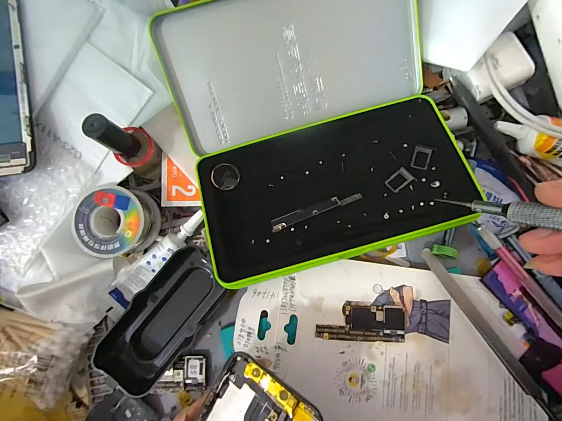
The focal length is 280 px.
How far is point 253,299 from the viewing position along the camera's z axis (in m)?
0.219

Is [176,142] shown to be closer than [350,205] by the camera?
No

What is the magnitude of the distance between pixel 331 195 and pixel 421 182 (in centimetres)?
6.6

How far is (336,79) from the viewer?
220mm

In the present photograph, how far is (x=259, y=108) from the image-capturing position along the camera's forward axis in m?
0.221

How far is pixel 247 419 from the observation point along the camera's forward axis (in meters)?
0.166

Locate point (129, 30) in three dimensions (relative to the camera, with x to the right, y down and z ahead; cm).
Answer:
(-11.8, -14.0, 21.4)

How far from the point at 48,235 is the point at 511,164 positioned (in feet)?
1.173

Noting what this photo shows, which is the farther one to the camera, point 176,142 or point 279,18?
point 176,142

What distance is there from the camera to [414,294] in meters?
0.218

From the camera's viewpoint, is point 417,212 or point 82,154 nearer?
point 417,212

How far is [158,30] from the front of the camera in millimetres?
198

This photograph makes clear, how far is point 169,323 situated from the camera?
9.20 inches

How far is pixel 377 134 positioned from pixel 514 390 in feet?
0.713

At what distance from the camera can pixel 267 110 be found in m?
0.222

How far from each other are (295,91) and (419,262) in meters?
0.172

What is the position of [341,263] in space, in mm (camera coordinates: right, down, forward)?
(49, 43, 223)

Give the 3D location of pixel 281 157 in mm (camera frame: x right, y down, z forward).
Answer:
(1, -42, 214)

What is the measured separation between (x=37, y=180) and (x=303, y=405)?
0.790 feet

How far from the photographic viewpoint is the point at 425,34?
8.48 inches

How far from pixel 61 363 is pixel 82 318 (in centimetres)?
3.5
